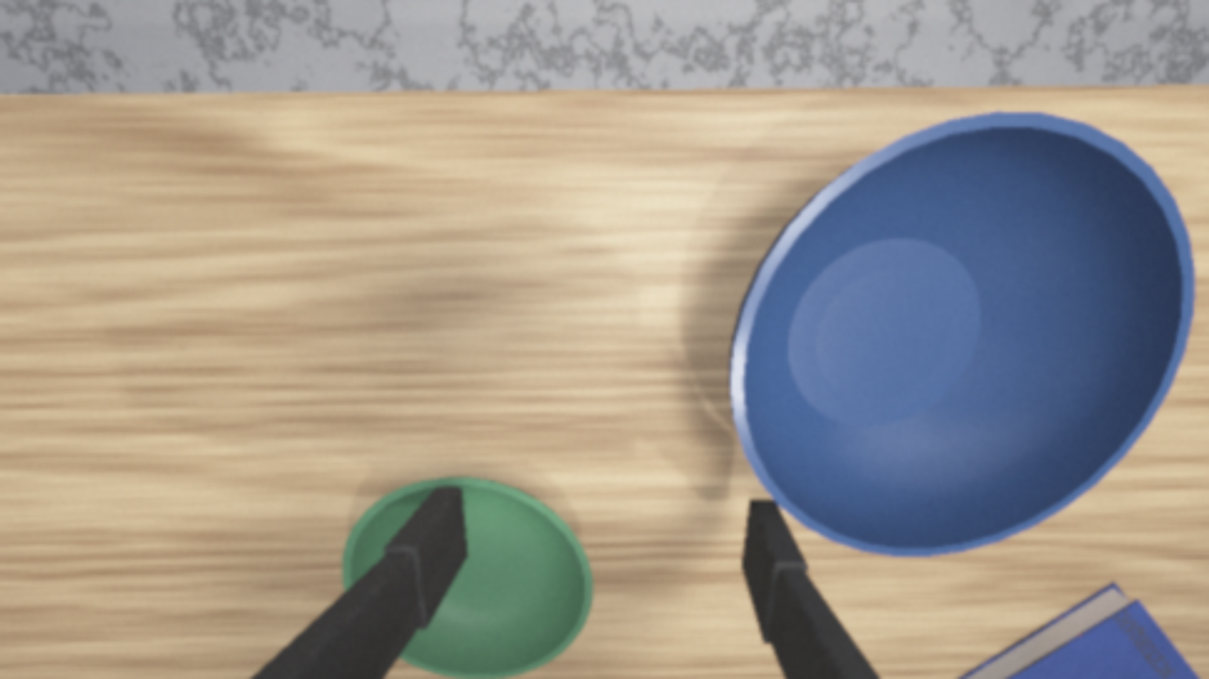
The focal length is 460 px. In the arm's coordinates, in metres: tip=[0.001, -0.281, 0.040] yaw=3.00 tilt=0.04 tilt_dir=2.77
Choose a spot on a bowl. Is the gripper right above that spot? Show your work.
Bowl: pixel (498, 585)
Going straight down, the gripper lands at: (608, 483)
Error right in the image ≈ -0.043 m
Error up in the image ≈ -0.046 m
Image right, in the arm's axes = (cos(yaw), sin(yaw)) = (cos(3.00), sin(3.00)) = (-0.990, 0.141)
Image up, in the arm's axes = (-sin(yaw), cos(yaw)) = (-0.141, -0.990)
Move = error right · image right + error up · image up = -0.043 · (-0.990, 0.141) + (-0.046) · (-0.141, -0.990) = (0.049, 0.039) m
New position = tip + move = (0.001, -0.281) + (0.049, 0.039) = (0.050, -0.242) m
Length of the move = √(0.049² + 0.039²) = 0.063 m
Lined up (within 0.02 m)? 0.063 ≥ 0.02, so no
